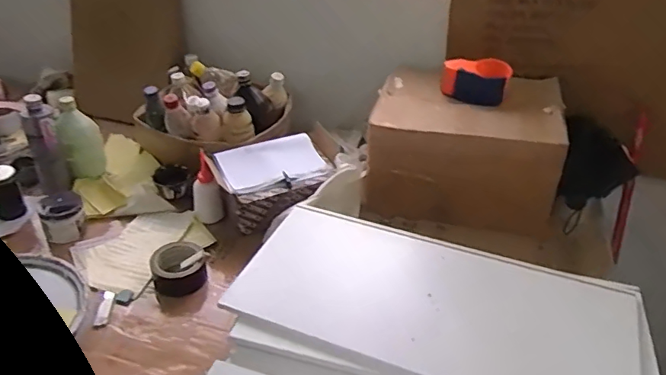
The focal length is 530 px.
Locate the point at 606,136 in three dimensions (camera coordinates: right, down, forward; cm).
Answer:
(55.6, -10.5, 108.5)

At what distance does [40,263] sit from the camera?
3.185 feet

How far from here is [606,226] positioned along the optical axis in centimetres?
113.8

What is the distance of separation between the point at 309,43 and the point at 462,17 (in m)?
0.338

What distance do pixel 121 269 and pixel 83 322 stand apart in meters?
0.138

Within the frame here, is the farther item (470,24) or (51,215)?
(470,24)

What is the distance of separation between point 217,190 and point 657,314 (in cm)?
107.0

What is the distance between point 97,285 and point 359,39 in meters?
0.742

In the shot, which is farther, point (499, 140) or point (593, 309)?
point (499, 140)

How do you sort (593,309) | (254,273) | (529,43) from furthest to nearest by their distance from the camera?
(529,43), (254,273), (593,309)

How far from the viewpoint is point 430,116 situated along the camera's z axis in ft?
3.489

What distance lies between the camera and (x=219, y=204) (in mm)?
1100

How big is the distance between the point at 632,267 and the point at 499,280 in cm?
61.8

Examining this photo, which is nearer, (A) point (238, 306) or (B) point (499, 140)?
(A) point (238, 306)

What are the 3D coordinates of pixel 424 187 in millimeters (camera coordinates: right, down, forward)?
(184, 1, 1079)

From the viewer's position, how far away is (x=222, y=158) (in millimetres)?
1124

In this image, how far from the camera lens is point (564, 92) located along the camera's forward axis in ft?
3.886

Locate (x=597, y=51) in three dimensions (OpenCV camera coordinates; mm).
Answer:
(546, -281, 1103)

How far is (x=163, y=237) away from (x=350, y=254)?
1.323 ft

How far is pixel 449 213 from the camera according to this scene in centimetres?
109.2

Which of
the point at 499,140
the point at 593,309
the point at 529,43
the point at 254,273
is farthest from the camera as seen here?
the point at 529,43

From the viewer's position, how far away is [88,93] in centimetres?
143.9

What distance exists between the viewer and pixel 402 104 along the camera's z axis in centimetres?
110.2
